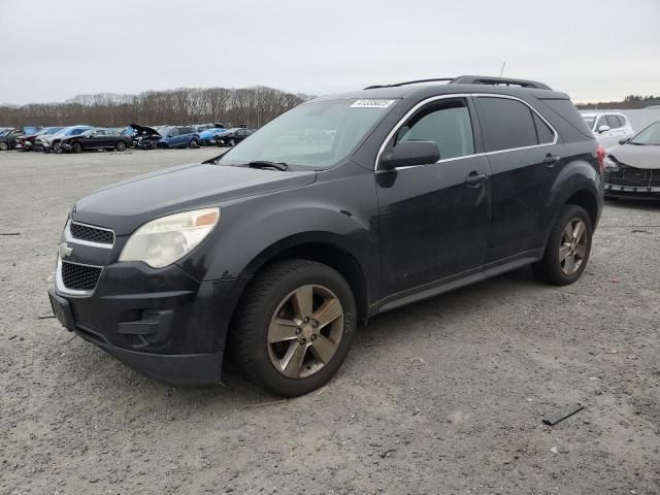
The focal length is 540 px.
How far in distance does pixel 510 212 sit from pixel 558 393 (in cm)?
160

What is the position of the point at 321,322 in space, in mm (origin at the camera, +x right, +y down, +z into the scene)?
(-52, 443, 3217)

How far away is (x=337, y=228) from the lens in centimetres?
323

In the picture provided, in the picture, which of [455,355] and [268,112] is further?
[268,112]

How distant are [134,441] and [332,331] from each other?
1.25m

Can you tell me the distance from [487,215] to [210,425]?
8.19ft

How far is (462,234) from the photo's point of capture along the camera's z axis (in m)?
3.97

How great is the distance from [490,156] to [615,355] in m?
1.68

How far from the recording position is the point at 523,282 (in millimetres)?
5320

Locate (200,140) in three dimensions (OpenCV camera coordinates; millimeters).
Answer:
(-9603, -7920, 40250)

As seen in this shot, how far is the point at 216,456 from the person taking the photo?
2.68 meters

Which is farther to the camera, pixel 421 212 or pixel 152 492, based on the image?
pixel 421 212

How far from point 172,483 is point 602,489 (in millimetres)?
1940

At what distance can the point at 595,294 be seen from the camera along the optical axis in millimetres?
4938

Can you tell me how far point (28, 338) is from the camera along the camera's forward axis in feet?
13.2

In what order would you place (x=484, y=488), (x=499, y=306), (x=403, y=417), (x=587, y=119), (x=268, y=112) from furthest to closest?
(x=268, y=112), (x=587, y=119), (x=499, y=306), (x=403, y=417), (x=484, y=488)

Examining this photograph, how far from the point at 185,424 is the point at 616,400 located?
2.45m

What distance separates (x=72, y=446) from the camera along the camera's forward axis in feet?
9.09

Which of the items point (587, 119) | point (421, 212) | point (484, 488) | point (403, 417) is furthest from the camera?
point (587, 119)

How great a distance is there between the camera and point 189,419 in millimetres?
3016

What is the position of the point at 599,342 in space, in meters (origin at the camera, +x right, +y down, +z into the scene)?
(1.94, 0.69, 3.91)

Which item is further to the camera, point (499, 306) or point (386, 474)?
point (499, 306)

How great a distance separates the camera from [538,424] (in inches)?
114
